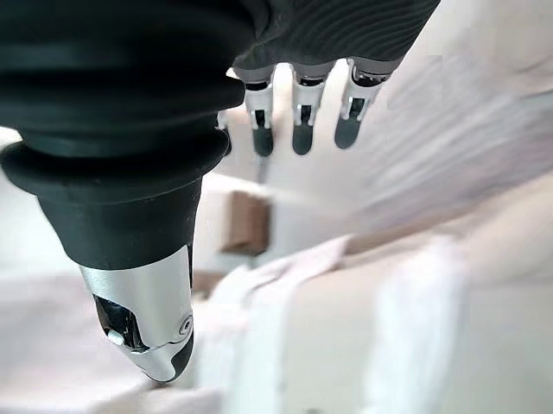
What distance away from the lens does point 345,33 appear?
0.087m

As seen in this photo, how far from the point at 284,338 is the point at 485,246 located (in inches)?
18.64

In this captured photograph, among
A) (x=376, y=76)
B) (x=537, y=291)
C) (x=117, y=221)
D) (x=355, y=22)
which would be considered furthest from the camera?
(x=537, y=291)

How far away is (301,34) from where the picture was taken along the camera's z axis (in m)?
0.087

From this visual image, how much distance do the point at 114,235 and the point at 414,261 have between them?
43.5 cm

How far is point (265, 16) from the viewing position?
70 mm

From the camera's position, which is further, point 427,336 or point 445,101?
point 445,101

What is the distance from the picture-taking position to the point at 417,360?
347 mm

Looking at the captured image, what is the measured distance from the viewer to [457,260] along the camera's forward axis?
37.0cm

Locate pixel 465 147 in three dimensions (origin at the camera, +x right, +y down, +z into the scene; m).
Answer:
(0.564, -0.203, 0.770)

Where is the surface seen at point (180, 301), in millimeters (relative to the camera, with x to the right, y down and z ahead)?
(-28, 27, 88)

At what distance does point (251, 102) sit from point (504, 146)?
0.821 metres

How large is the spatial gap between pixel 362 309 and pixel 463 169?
0.575m

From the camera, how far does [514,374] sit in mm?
285

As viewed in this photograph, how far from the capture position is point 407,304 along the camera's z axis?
0.379 metres

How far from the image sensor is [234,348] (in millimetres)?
973

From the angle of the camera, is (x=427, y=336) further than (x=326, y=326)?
No

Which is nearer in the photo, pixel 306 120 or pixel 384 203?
pixel 306 120

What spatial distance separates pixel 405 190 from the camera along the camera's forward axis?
0.944 meters

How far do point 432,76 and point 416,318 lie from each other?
0.907 m

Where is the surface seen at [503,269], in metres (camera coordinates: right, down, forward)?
(0.290, 0.062, 0.332)

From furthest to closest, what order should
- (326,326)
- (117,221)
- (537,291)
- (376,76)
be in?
(326,326) → (537,291) → (376,76) → (117,221)

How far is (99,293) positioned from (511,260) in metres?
0.432
